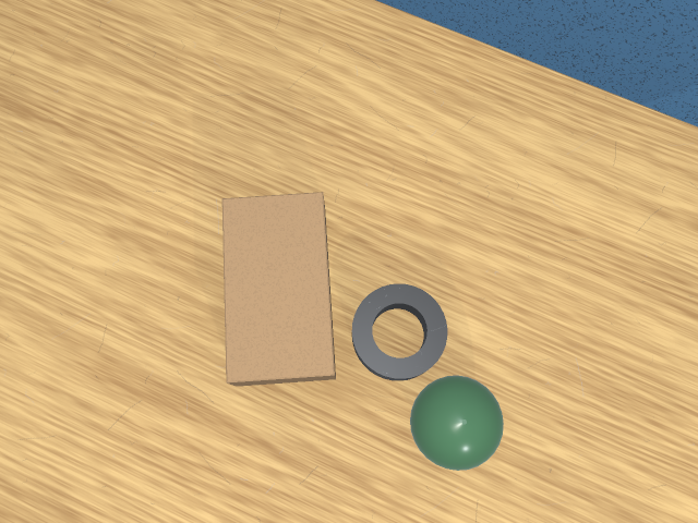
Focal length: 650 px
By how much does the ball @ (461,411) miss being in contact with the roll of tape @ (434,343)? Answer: 0.007 metres
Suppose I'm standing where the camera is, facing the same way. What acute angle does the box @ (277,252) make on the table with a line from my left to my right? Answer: 86°
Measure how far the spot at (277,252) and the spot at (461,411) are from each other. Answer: 0.134 metres
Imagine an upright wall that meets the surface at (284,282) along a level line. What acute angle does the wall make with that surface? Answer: 90°
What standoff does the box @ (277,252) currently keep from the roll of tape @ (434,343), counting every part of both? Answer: 0.011 metres
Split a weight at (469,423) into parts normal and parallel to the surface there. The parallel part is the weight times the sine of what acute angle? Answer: 7°
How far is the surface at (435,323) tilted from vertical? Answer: 90°
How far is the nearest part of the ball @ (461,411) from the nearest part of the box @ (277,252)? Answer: 0.046 metres
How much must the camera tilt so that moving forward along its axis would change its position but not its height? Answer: 76°
